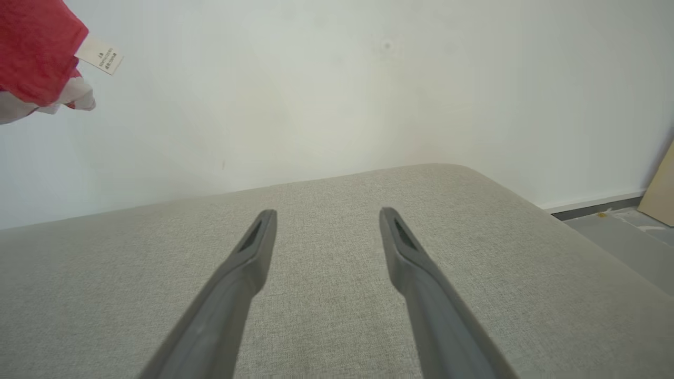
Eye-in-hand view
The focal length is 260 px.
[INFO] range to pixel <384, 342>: 19 centimetres.
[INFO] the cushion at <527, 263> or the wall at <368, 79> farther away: The wall.
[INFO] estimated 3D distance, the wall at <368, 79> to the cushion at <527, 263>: 46 centimetres.
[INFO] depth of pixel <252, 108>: 53 centimetres.
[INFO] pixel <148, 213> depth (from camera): 39 centimetres.
